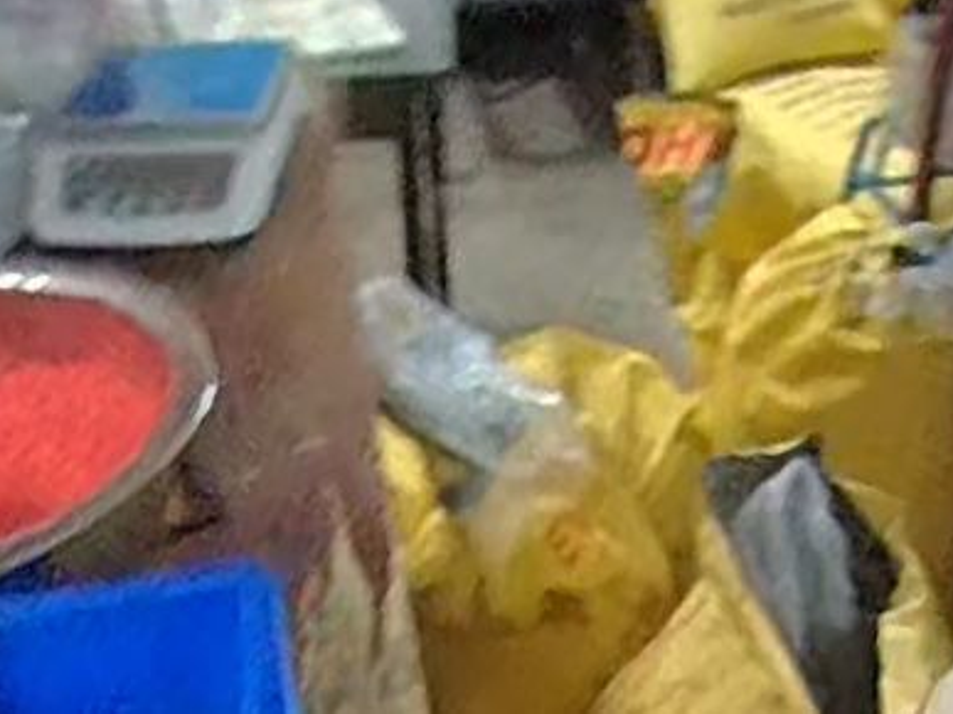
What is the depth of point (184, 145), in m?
0.950
